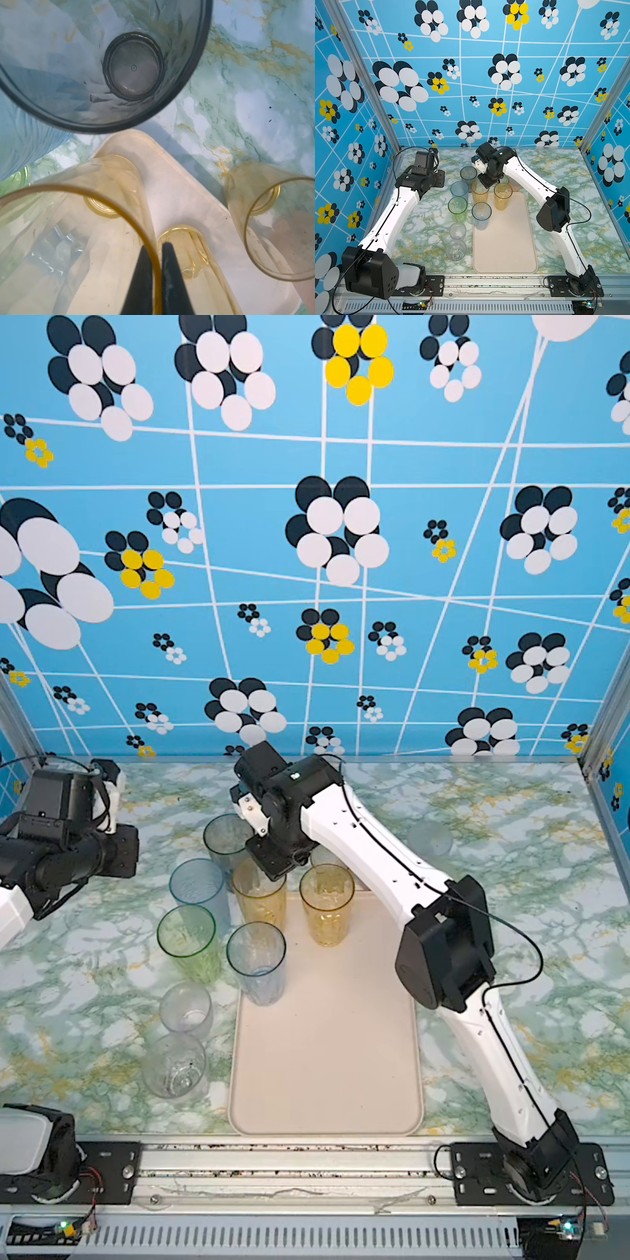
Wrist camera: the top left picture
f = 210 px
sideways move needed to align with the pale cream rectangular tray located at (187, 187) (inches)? 1.5 in to the right
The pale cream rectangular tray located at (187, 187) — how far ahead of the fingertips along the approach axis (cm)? 11.1 cm
